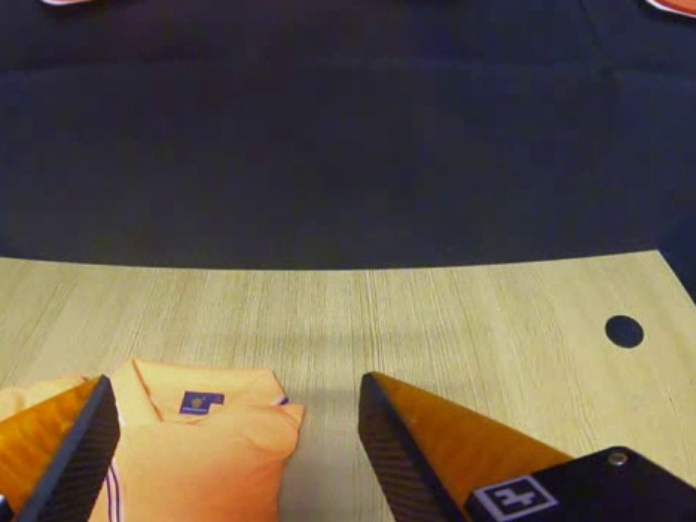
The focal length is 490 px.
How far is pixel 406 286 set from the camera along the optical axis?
0.571 meters

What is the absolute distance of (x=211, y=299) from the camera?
0.548m

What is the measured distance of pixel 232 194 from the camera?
481mm

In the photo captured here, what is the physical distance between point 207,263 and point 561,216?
1.439ft

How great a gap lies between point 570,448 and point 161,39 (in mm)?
560

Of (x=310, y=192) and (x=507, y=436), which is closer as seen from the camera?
(x=507, y=436)

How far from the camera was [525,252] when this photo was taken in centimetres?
57.2

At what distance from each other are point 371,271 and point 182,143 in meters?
0.288

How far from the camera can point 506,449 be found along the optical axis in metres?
0.110

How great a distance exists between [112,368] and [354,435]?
0.867 ft

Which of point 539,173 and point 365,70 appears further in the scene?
point 539,173

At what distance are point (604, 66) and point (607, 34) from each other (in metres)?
0.034

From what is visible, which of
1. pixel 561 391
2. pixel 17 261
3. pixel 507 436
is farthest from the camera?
pixel 17 261

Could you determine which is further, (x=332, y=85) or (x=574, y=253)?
(x=574, y=253)

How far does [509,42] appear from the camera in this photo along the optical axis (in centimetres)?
34.1

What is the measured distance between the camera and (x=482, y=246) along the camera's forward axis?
55.8 centimetres

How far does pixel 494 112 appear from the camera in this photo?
401 millimetres

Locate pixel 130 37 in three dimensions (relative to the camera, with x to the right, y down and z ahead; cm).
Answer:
(-17.5, -21.0, 32.4)

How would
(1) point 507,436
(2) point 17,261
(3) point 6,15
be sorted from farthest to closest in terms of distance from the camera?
(2) point 17,261
(3) point 6,15
(1) point 507,436

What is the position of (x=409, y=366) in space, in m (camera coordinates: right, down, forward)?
(0.067, 0.124, 0.481)

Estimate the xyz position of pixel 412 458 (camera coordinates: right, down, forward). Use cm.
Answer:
(1.9, 5.6, 11.0)

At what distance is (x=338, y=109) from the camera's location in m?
0.397

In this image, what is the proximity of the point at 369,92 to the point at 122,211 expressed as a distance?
322 mm
